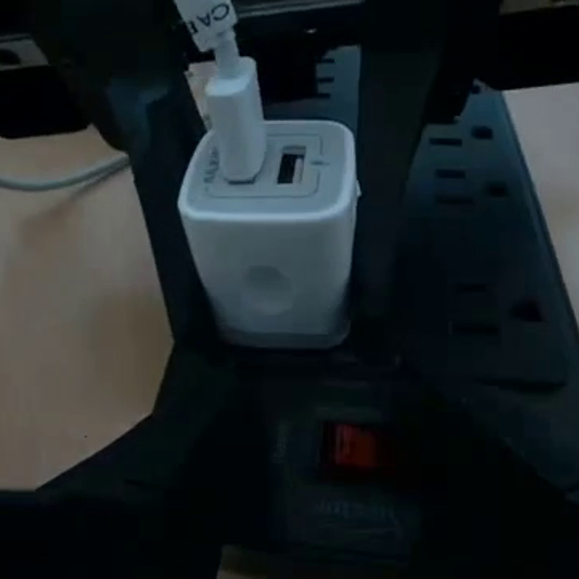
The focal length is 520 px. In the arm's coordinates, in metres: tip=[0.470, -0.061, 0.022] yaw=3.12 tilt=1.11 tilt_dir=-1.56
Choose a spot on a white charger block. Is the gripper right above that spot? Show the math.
White charger block: pixel (267, 227)
Going straight down, the gripper lands at: (323, 380)
Error right in the image ≈ -0.009 m
Error up in the image ≈ 0.005 m
Image right, in the arm's axes = (cos(yaw), sin(yaw)) = (cos(3.12), sin(3.12)) = (-1.000, 0.022)
Image up, in the arm's axes = (-sin(yaw), cos(yaw)) = (-0.022, -1.000)
Move = error right × image right + error up × image up = -0.009 × (-1.000, 0.022) + 0.005 × (-0.022, -1.000) = (0.009, -0.005) m
Goal = tip + move = (0.470, -0.061) + (0.009, -0.005) = (0.479, -0.066) m
Distance to move = √(0.009² + (-0.005)²) = 0.010 m
Lined up (within 0.02 m)? 0.010 < 0.02, so yes
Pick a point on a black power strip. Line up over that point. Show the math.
Black power strip: pixel (484, 242)
Going straight down, the gripper lands at: (323, 380)
Error right in the image ≈ 0.042 m
Error up in the image ≈ 0.036 m
Image right, in the arm's axes = (cos(yaw), sin(yaw)) = (cos(3.12), sin(3.12)) = (-1.000, 0.022)
Image up, in the arm's axes = (-sin(yaw), cos(yaw)) = (-0.022, -1.000)
Move = error right × image right + error up × image up = 0.042 × (-1.000, 0.022) + 0.036 × (-0.022, -1.000) = (-0.043, -0.035) m
Goal = tip + move = (0.470, -0.061) + (-0.043, -0.035) = (0.427, -0.096) m
Distance to move = √((-0.043)² + (-0.035)²) = 0.055 m
Lined up before the move (within 0.02 m)? 0.055 ≥ 0.02, so no
